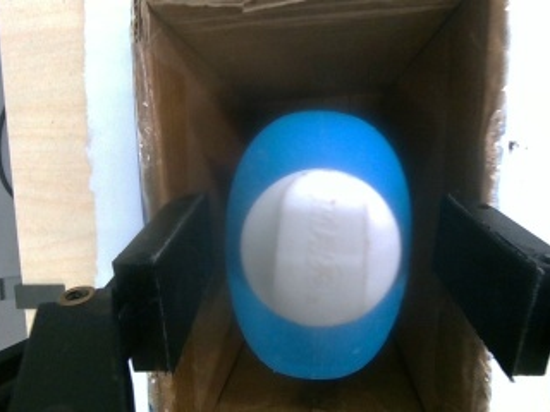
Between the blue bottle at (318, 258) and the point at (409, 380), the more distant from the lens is the point at (409, 380).
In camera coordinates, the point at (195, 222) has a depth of 9.0 cm.
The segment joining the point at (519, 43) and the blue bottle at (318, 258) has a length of 25.2 cm.
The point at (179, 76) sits 12.5 cm from the camera.
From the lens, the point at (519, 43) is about 24.1 cm away.
